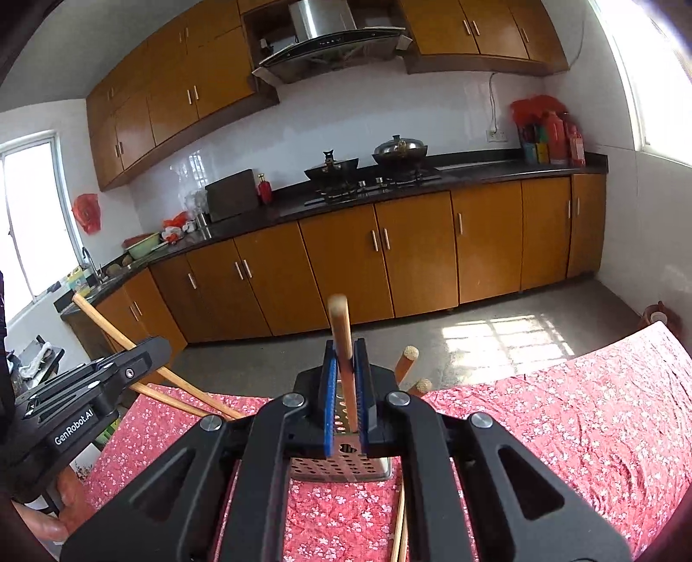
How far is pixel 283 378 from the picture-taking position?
4.377ft

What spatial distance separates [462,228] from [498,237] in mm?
219

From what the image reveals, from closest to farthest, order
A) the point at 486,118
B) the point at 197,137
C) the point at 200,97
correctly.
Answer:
the point at 200,97
the point at 486,118
the point at 197,137

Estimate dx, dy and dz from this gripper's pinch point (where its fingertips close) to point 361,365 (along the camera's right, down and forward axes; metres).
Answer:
(0.005, -0.005, -0.034)

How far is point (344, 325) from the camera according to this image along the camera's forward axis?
0.100 metres

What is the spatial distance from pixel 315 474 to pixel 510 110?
2.171 meters

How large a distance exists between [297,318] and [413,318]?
686 mm

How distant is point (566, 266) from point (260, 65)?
212.5 cm

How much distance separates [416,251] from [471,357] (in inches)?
23.36

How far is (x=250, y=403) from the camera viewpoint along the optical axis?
416mm

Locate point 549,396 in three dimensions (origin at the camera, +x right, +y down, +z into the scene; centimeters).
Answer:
(29.9, 17.0, 27.8)

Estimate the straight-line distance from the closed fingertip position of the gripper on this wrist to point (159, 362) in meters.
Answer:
0.118

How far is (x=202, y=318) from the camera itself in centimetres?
160.9

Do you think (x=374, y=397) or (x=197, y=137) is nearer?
(x=374, y=397)

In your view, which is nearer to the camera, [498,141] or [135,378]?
[135,378]

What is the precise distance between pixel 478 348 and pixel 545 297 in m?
0.644

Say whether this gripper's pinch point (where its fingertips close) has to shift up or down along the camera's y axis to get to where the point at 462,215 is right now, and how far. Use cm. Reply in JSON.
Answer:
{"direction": "up", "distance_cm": 36.0}

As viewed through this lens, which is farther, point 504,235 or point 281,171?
point 281,171

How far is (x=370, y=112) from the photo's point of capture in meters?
1.477

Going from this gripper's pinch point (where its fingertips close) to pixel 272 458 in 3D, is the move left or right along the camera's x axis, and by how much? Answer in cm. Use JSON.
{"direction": "left", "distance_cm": 1.8}

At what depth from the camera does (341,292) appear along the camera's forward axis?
144.1 cm

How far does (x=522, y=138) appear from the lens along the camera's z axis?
1.342 m

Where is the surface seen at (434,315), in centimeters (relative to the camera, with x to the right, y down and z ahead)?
(52.8, 20.4, 151.6)

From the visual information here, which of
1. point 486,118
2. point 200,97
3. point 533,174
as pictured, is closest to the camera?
point 533,174

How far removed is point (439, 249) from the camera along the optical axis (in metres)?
1.290

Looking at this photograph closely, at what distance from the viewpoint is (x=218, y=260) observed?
1396mm

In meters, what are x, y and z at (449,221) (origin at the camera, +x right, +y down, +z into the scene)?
(0.508, -0.291, 1.218)
